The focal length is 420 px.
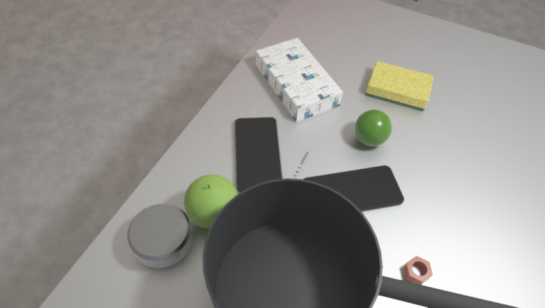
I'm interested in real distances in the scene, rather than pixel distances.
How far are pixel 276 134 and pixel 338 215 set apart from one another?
21.2 cm

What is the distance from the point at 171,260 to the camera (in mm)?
555

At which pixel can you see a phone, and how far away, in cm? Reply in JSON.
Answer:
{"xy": [365, 187], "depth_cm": 64.4}

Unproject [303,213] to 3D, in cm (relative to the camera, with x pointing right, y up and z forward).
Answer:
(4.3, -8.3, 58.0)

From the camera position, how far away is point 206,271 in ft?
1.498

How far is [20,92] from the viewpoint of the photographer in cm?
163.0

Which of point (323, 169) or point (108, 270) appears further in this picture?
point (323, 169)

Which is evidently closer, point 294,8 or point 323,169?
point 323,169

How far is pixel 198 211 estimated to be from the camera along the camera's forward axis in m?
0.555

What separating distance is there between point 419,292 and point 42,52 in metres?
1.844

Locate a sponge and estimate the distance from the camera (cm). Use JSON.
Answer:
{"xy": [400, 86], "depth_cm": 74.8}

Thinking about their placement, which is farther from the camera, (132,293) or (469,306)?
(132,293)

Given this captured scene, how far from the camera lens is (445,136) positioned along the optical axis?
71.9 cm

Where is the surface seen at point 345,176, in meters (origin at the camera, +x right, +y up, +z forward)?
(0.115, -0.035, 0.655)

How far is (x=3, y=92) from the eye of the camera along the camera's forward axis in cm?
163.0

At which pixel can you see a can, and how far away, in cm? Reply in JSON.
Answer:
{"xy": [160, 235], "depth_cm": 55.7}

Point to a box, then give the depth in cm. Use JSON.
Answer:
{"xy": [298, 79], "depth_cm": 74.0}

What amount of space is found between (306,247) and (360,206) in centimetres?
10.7

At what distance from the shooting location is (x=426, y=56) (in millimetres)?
843

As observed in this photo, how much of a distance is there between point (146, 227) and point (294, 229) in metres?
0.206

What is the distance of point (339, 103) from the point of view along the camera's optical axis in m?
0.748
